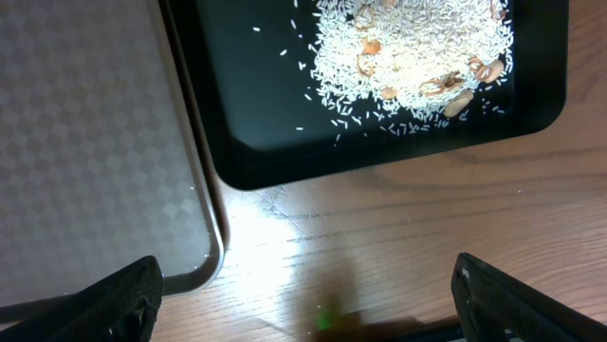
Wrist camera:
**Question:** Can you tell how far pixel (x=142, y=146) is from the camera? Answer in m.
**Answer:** It's 0.265 m away.

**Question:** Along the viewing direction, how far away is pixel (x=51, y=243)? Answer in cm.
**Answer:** 28.4 cm.

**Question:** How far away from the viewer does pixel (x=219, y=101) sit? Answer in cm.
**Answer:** 25.7 cm from the camera.

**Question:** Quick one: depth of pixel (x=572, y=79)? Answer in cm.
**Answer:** Estimated at 26.8 cm.

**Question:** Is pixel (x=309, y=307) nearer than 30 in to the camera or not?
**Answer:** yep

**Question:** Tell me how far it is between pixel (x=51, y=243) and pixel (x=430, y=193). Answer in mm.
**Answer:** About 358 mm, straight-line.

